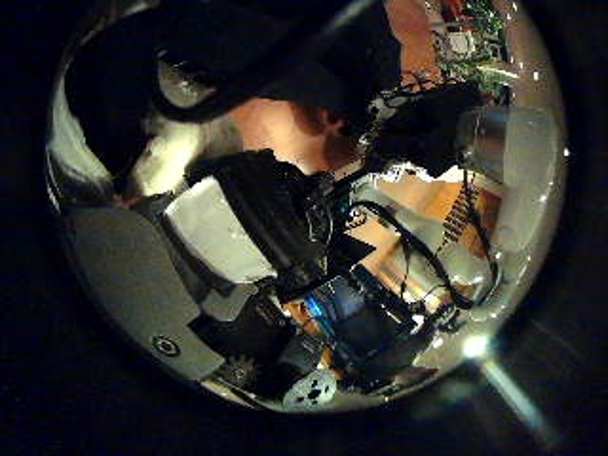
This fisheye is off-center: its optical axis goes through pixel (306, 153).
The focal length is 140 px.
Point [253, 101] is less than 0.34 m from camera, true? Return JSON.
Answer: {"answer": true}
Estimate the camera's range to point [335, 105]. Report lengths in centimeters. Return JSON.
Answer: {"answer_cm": 29.3}
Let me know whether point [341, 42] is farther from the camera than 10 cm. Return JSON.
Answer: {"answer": true}
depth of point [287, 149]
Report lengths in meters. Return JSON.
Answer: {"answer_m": 0.282}
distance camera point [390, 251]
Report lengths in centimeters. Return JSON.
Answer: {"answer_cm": 333.5}
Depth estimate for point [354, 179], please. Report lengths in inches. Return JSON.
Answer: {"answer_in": 19.3}
